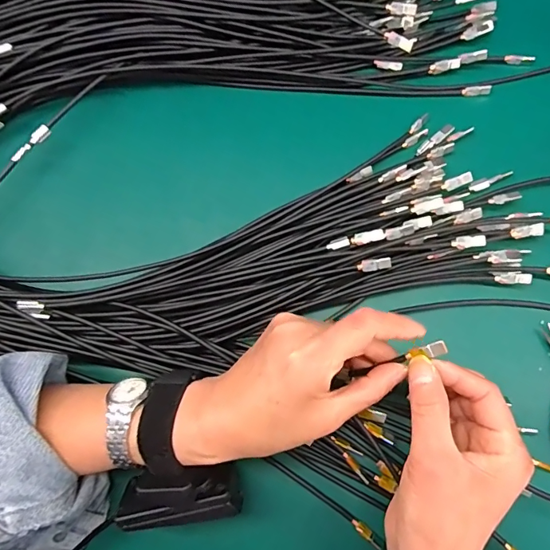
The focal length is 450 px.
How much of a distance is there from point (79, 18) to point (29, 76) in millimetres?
67

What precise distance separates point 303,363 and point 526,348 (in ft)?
0.642

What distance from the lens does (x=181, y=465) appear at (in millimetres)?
267

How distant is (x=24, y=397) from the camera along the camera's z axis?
272 millimetres

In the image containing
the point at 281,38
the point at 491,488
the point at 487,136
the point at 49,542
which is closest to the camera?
the point at 491,488

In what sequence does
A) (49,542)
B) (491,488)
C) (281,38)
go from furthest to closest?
(281,38) → (49,542) → (491,488)

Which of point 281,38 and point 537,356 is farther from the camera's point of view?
point 281,38

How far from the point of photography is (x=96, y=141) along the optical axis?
0.394 metres

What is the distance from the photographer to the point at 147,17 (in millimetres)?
395

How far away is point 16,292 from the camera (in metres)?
0.325

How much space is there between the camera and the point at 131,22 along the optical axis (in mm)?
394

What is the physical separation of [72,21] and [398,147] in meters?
0.299

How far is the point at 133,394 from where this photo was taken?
279 mm

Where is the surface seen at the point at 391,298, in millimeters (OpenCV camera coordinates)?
(89, 18, 333)

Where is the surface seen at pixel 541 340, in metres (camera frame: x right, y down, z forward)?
(0.195, 0.048, 0.312)

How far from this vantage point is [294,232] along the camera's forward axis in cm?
33.4

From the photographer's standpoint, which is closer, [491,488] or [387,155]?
[491,488]

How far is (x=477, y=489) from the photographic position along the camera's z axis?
0.219 meters

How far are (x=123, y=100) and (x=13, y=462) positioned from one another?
28.3 cm

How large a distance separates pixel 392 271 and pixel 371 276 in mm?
16

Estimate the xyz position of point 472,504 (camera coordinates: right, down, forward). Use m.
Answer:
(0.099, 0.115, 0.218)

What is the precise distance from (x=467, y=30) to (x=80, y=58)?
0.329m

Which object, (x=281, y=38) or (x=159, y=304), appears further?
(x=281, y=38)
